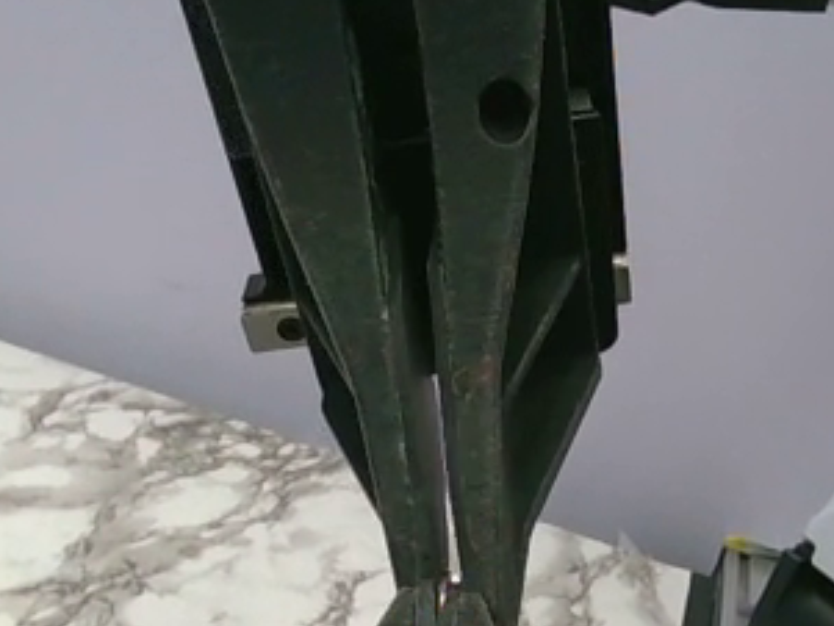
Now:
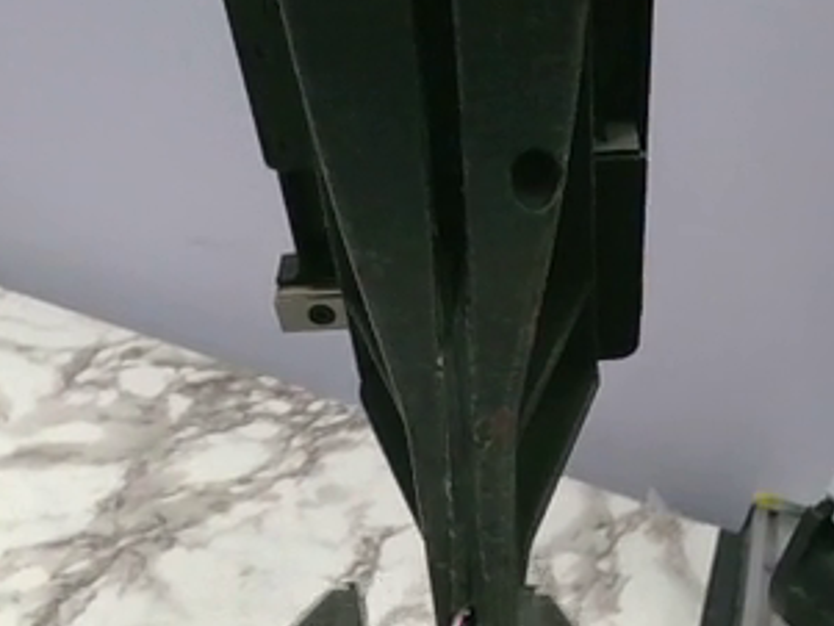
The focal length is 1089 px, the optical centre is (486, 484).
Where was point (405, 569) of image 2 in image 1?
[376, 610]
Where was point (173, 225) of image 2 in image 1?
[142, 268]
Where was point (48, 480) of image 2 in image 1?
[14, 525]
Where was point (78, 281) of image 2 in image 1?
[45, 323]
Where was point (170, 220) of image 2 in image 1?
[140, 263]
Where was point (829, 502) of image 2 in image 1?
[807, 545]
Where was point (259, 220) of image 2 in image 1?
[229, 263]
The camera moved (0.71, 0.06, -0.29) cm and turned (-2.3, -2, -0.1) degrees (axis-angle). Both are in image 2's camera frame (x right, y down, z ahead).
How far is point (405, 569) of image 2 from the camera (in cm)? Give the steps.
Same point in image 1: (376, 610)
Lens distortion: small
Without the rotation = (376, 610) rotated by (2.3, 2, 0.1) degrees = (414, 565)
Disparity in x = 414 − 405 = 9 px, too small to triangulate
Depth by eye ≈ 66.1 cm
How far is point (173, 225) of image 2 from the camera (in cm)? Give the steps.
Same point in image 1: (142, 268)
Lens distortion: small
Without the rotation = (142, 268) rotated by (2.3, 2, 0.1) degrees = (181, 224)
Disparity in x = 181 − 173 = 8 px, too small to triangulate
Depth by eye ≈ 87.8 cm
